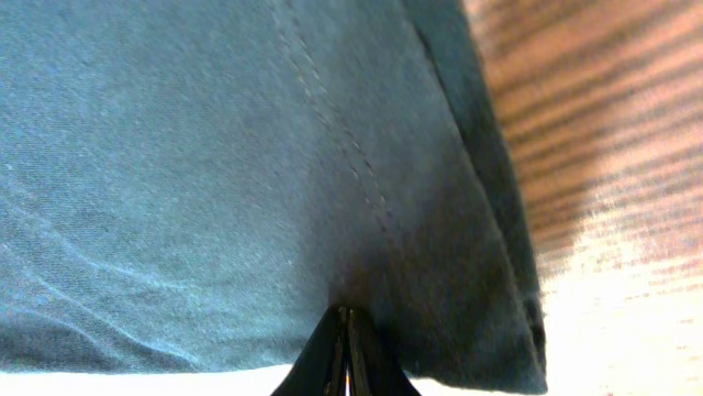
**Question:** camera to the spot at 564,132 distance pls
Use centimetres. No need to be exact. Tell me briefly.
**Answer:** The camera sees the spot at 564,132 at a depth of 6 centimetres.

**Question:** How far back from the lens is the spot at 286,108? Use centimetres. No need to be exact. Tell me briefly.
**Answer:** From the viewpoint of this photo, the spot at 286,108 is 7 centimetres away.

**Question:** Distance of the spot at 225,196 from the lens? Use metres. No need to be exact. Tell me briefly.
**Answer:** The distance between the lens and the spot at 225,196 is 0.08 metres.

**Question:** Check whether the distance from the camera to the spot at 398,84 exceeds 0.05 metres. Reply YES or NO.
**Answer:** YES.

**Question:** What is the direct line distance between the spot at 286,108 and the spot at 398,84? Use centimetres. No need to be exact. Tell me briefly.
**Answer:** Measured point to point, the spot at 286,108 and the spot at 398,84 are 2 centimetres apart.

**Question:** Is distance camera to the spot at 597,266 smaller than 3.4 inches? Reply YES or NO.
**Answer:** YES.

